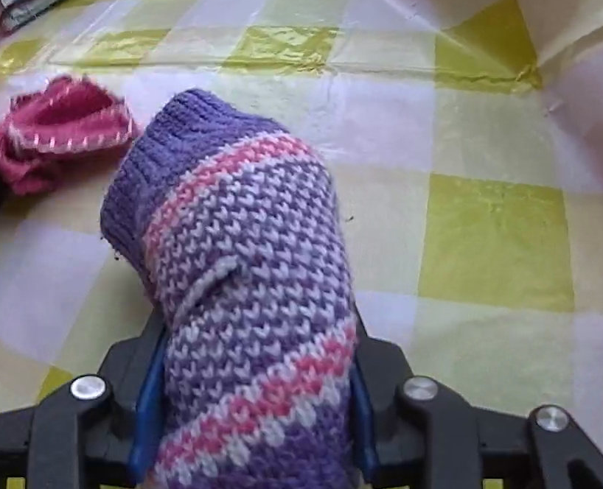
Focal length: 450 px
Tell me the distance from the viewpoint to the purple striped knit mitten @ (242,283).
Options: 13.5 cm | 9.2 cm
9.2 cm
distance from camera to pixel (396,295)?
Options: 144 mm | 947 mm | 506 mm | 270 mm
144 mm
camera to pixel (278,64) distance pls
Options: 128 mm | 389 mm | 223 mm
223 mm
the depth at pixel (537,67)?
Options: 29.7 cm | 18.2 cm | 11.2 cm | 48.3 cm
18.2 cm
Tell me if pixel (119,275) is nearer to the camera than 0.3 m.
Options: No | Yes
Yes
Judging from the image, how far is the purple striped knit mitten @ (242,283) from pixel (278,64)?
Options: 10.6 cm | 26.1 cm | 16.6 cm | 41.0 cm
16.6 cm
